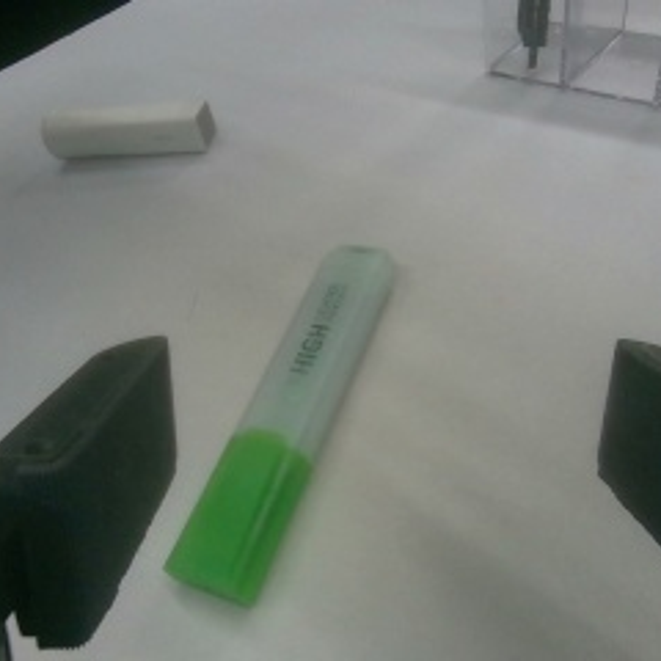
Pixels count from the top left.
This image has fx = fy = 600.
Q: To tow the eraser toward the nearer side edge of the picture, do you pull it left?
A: yes
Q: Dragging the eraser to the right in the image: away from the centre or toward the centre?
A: toward the centre
